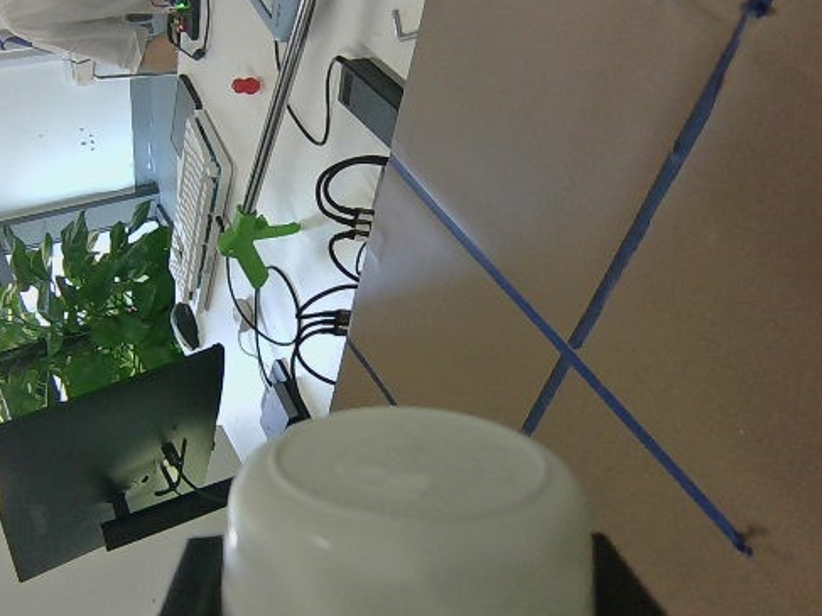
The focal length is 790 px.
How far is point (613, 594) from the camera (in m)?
0.127
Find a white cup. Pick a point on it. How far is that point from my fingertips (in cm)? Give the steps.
Where the fingertips would meet: pixel (393, 571), depth: about 16.0 cm
White cup: pixel (409, 545), depth: about 10.4 cm
Ahead = object depth - fingertip depth = 10.4 - 16.0 = -5.6 cm
Right of the fingertips: about -0.2 cm
Down from the fingertips: about -2.4 cm
Straight-line distance = sqrt(ahead^2 + right^2 + down^2) = sqrt((-5.6)^2 + (-0.2)^2 + (-2.4)^2) = 6.1 cm
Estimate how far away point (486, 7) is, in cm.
52.7
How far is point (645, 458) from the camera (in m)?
0.512
